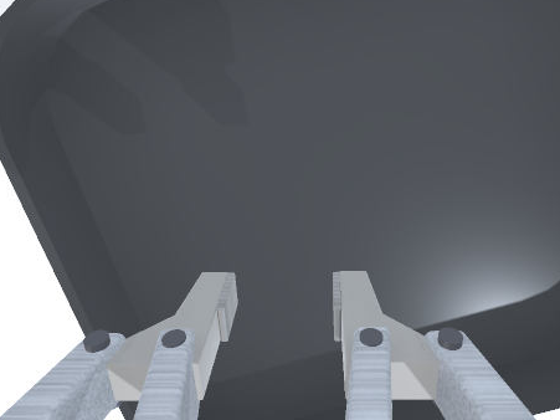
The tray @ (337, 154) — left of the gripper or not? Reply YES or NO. NO
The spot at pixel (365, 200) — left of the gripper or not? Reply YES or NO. NO
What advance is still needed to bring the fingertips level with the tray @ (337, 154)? About 1.8 inches, forward only.
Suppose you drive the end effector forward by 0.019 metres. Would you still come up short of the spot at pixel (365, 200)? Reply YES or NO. YES
